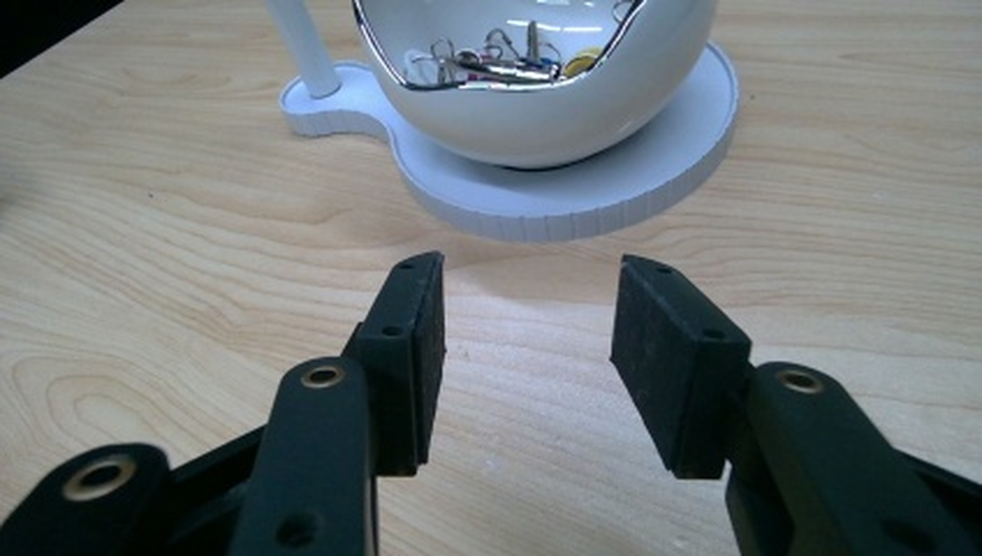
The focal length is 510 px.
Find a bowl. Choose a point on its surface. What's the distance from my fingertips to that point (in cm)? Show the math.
Where the fingertips would meet: at (530, 307), depth ~ 11.2 cm
Bowl: at (499, 100), depth ~ 16.3 cm
Forward = object depth - fingertip depth = 16.3 - 11.2 = 5.1 cm
Right of the fingertips ~ -0.6 cm
Down from the fingertips ~ -6.4 cm
Total distance = sqrt(forward**2 + right**2 + down**2) = sqrt(5.1**2 + (-0.6)**2 + (-6.4)**2) = 8.2 cm
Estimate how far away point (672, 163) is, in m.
0.20
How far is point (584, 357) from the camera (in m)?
0.18
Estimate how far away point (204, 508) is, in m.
0.06
